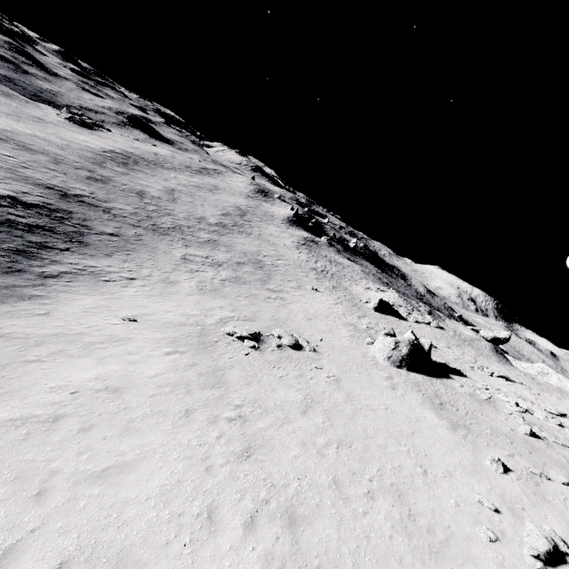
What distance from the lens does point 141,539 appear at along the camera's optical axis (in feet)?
22.1

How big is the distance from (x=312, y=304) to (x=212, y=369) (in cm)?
2344

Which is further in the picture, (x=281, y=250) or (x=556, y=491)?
(x=281, y=250)

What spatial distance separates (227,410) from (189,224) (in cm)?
4480

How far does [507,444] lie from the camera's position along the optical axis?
1452 centimetres

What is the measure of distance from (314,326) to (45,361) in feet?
66.7

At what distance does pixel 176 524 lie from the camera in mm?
7223

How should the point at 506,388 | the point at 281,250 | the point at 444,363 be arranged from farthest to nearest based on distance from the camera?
1. the point at 281,250
2. the point at 444,363
3. the point at 506,388

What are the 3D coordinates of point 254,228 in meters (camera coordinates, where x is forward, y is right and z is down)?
(69.06, -7.23, -13.70)

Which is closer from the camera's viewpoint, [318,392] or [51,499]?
[51,499]

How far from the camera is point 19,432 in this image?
8633 mm

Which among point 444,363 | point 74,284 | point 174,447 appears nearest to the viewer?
point 174,447

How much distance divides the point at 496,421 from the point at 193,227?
4825cm

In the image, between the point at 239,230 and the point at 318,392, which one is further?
the point at 239,230

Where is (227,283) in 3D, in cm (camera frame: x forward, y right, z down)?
(3369, -679, -16)

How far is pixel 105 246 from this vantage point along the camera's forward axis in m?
28.3

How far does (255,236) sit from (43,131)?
5175 centimetres

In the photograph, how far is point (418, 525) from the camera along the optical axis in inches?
345

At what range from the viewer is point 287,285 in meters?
42.8

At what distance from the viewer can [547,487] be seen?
11.7m

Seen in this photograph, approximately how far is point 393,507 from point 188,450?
6949 millimetres

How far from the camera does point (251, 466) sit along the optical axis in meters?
9.48

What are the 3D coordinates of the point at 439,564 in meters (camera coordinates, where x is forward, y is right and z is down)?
(7.74, 4.22, 7.61)
